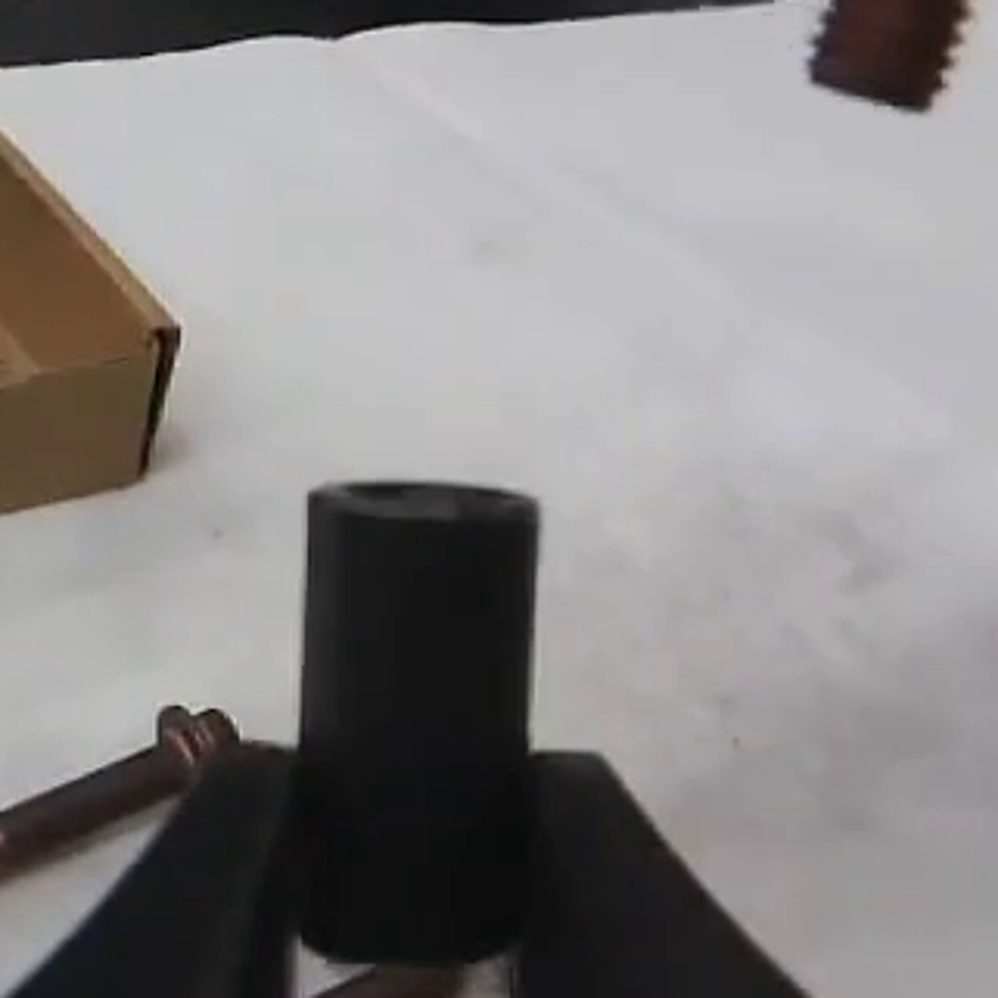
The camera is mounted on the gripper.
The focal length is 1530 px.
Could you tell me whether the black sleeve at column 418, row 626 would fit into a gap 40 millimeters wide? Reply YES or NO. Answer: YES.
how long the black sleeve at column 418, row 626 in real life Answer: 35 millimeters.
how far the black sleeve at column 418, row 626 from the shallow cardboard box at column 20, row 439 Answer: 228 millimeters.
